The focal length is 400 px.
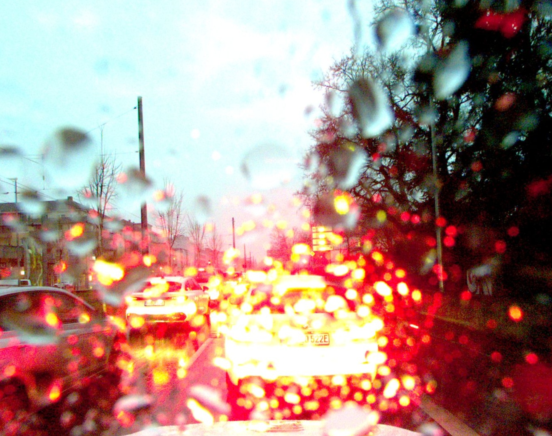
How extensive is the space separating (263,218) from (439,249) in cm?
2297

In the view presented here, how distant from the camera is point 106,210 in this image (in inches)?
572

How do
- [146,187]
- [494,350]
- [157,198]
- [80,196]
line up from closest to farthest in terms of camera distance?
1. [494,350]
2. [80,196]
3. [146,187]
4. [157,198]

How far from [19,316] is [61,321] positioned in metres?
0.76

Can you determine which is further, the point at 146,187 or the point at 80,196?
the point at 146,187

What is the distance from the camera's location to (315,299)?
14.2 ft

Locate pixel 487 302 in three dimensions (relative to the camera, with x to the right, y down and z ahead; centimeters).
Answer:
(447, 178, 845)

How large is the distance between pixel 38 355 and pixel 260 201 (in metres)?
32.8

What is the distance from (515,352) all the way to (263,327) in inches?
196

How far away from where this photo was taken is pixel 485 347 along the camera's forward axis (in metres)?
7.02

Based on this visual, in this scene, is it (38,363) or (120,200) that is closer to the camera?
(38,363)

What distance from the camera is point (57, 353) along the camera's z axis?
3.93 metres

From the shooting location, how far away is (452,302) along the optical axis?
9.95m

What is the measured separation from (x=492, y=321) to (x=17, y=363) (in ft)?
27.3

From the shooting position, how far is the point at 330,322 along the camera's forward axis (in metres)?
4.22

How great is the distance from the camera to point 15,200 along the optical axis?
27945mm

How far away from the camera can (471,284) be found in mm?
11139

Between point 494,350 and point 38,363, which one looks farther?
point 494,350

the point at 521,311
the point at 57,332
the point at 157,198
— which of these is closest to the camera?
the point at 57,332

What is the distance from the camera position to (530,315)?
6994 mm

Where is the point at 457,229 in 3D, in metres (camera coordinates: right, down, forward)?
(6.30, 0.44, 14.12)

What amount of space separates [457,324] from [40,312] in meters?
8.97

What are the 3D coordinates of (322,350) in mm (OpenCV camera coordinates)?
(497, 1408, 4156)
